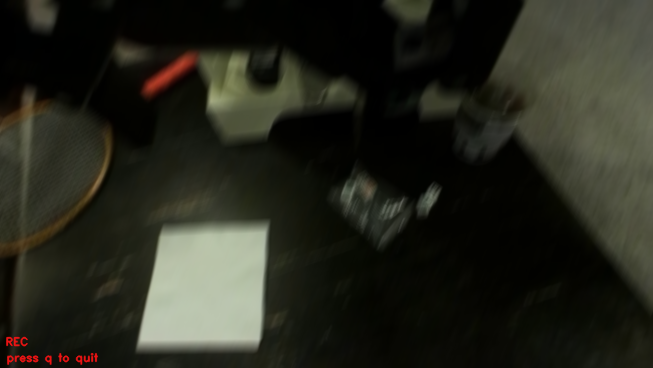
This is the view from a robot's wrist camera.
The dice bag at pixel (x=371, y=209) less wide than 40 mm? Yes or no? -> No
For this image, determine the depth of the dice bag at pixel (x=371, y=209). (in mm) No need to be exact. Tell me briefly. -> The range from the camera to the dice bag at pixel (x=371, y=209) is 561 mm.
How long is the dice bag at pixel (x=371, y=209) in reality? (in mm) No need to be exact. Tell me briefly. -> The longest measurement of the dice bag at pixel (x=371, y=209) is around 112 mm.
